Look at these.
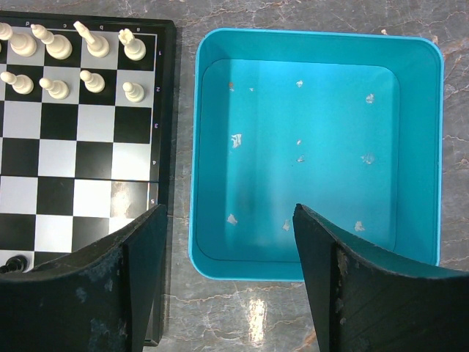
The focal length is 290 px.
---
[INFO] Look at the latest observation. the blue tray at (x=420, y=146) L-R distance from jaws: right: 154 millimetres
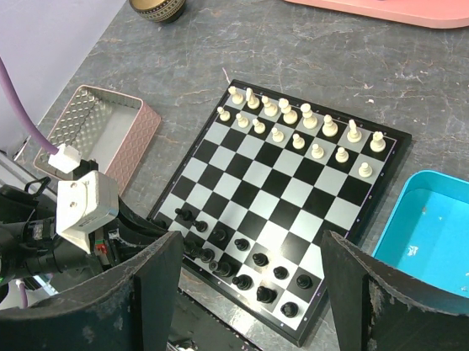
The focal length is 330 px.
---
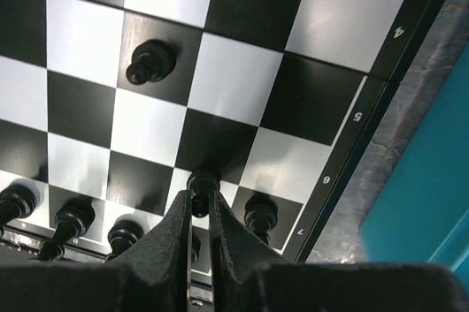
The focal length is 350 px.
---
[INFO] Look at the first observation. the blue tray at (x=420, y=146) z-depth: 227 millimetres
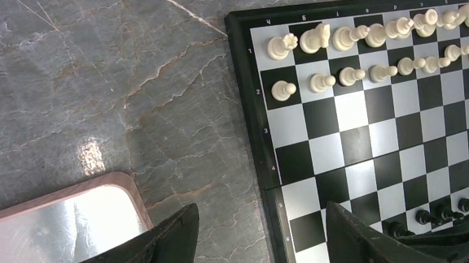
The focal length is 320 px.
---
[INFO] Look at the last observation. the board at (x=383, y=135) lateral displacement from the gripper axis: right: 114 millimetres
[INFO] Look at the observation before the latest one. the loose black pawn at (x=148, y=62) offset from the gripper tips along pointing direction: 29 millimetres
